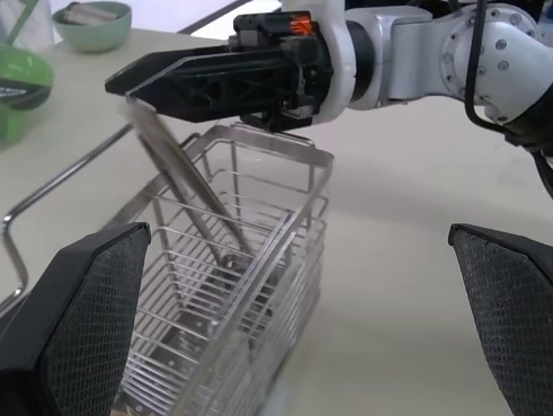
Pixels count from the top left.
**Question:** Report the depth value at the metal spoon at <181, 176>. In meters, please.
**Answer:** It's 0.21 meters away.

**Question:** Report the depth value at the point at <348, 65>. In meters, please.
**Answer:** It's 0.24 meters away.

**Question:** Report the depth value at the point at <1, 132>. In meters, please.
**Answer:** It's 0.52 meters away.

**Question:** Report the depth value at the point at <406, 90>. In meters, please.
**Answer:** It's 0.27 meters away.

